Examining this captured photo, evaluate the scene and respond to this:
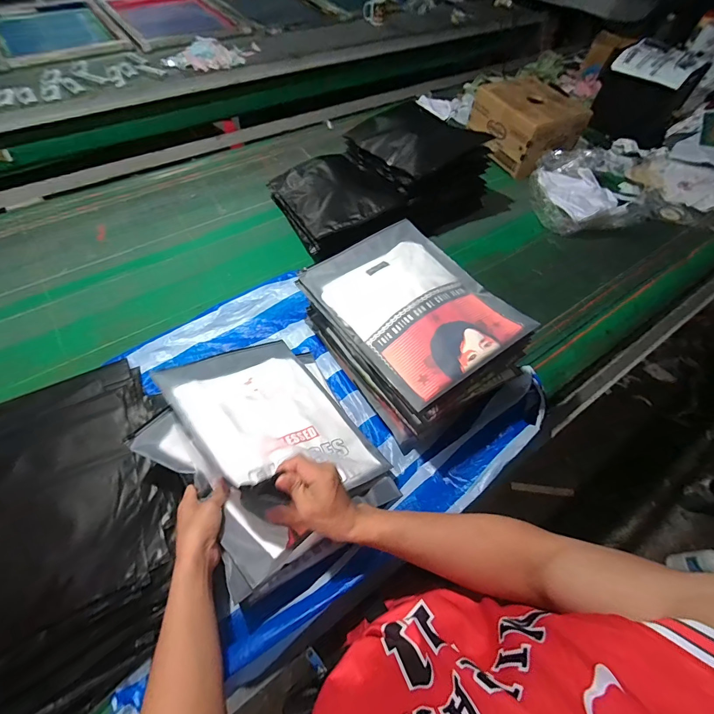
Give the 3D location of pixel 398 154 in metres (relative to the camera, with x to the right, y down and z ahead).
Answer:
(0.106, -0.515, 0.889)

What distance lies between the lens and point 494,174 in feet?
3.671

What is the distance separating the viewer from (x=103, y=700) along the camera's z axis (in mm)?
456

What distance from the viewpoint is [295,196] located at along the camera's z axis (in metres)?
0.925

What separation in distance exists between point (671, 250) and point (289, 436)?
1.147 metres

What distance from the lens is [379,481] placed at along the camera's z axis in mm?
561

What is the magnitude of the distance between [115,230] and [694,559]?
213.1 centimetres

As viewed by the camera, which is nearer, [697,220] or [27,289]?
[27,289]

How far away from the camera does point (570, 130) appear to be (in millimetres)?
1091

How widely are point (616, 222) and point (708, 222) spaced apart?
36.9cm

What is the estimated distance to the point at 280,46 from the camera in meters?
1.734

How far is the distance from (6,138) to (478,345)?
183.8cm

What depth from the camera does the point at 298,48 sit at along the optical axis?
175.5cm

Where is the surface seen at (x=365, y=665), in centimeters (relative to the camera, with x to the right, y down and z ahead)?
(1.0, 33.8, 38.2)

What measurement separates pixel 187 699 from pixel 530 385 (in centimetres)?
68.8

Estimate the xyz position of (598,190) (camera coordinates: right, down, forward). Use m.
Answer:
(0.713, -0.493, 1.033)

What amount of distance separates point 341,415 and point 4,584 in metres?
0.539

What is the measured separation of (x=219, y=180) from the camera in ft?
3.485

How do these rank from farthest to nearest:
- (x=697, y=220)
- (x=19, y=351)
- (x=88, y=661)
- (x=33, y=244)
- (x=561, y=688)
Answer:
(x=697, y=220), (x=33, y=244), (x=19, y=351), (x=88, y=661), (x=561, y=688)

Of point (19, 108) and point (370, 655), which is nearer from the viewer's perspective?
point (370, 655)

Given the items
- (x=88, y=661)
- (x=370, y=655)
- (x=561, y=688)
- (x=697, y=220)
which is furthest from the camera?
(x=697, y=220)

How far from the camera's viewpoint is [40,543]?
21.00 inches
